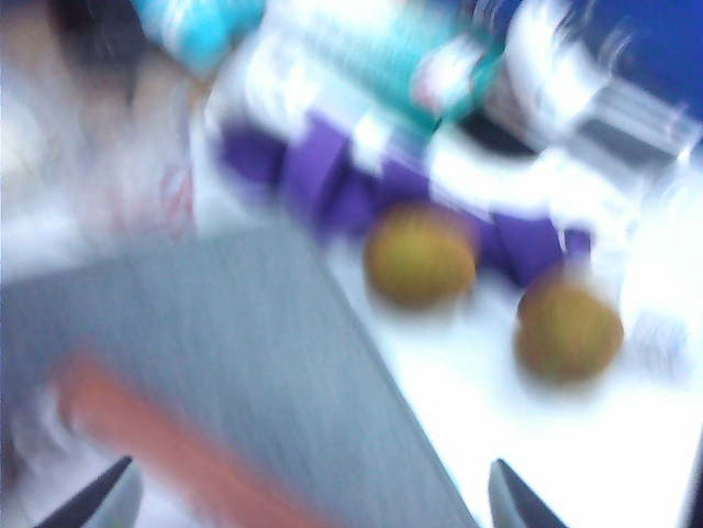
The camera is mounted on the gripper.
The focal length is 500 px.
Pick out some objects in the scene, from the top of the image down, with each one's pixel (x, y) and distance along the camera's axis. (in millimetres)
1. purple and white cloth: [315, 175], 324 mm
2. clear plastic container: [132, 182], 333 mm
3. brown kiwi fruit: [417, 256], 291 mm
4. clear plastic bottle: [661, 293], 338 mm
5. brown kiwi fruit: [566, 332], 277 mm
6. gray cutting board: [247, 338], 248 mm
7. red stick: [91, 398], 183 mm

